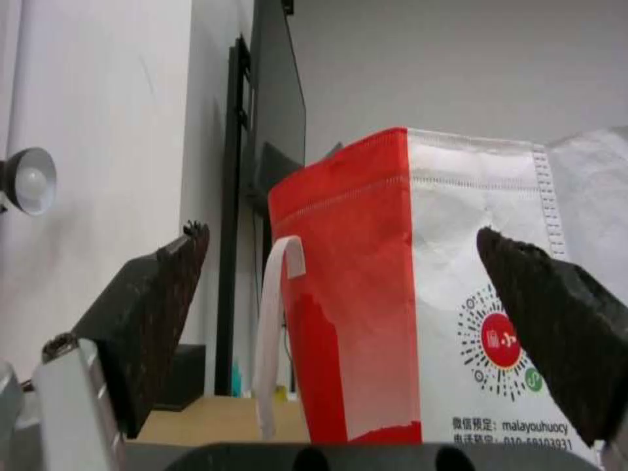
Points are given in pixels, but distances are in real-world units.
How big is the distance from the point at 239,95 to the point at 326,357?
96.8 cm

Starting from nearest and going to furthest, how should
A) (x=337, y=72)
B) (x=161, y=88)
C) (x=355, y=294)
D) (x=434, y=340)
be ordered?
(x=434, y=340) < (x=355, y=294) < (x=161, y=88) < (x=337, y=72)

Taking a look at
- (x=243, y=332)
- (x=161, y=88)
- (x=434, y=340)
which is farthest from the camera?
(x=243, y=332)

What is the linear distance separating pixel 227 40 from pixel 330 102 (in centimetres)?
127.5

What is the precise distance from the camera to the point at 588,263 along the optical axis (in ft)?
0.583

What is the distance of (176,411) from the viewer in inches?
27.90

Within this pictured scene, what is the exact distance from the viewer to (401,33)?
238.1cm

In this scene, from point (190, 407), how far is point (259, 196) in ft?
1.427

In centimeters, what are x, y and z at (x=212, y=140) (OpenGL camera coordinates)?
(-34.6, 24.5, -107.3)

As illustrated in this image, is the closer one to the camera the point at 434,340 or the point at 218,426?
the point at 434,340

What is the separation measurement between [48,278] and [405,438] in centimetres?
108.0

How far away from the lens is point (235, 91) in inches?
40.64

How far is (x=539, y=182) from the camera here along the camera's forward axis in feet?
0.638

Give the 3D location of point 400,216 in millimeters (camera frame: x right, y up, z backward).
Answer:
(50, 9, -185)

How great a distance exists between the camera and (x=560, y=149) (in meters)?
0.200

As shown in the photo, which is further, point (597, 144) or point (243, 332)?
point (243, 332)

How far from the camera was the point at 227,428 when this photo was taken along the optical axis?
2.132 feet

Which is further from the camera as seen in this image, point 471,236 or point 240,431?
point 240,431

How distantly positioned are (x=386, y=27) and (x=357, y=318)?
8.395 feet

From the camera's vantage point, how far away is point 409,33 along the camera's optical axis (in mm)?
2388

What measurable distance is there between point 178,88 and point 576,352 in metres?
1.014

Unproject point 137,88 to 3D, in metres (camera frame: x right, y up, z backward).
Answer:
(-0.522, 0.329, -0.925)

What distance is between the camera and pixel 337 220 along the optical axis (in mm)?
210
